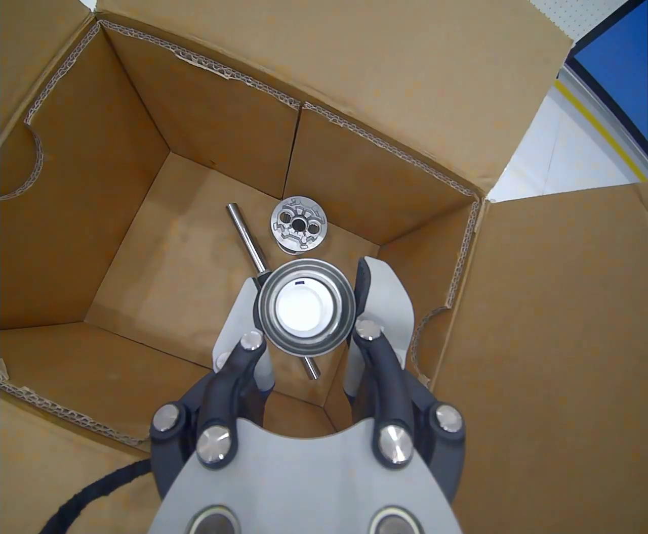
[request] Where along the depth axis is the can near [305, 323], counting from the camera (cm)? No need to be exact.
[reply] around 9cm
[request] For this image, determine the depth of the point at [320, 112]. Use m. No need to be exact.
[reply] around 0.16m
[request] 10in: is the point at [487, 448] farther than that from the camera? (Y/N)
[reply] N
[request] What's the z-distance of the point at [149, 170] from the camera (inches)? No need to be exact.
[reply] around 10in
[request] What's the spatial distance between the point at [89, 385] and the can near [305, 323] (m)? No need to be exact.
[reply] around 0.18m
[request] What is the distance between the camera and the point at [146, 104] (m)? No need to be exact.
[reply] around 0.21m
